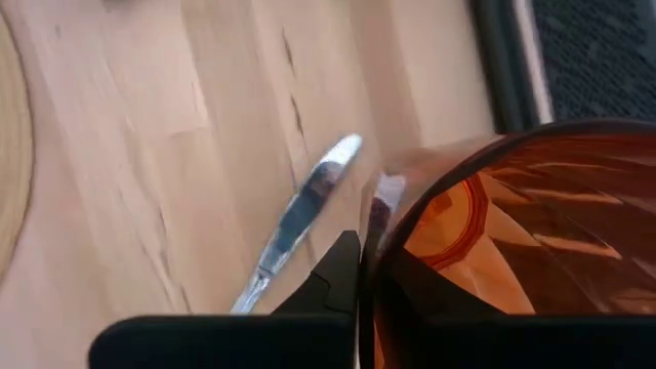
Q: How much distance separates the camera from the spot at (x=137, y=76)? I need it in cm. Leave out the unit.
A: 20.6
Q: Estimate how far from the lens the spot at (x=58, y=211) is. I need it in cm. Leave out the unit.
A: 20.4
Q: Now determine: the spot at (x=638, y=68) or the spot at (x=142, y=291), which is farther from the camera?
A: spot at (x=638, y=68)
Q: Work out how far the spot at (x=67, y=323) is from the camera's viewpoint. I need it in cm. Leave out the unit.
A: 20.5
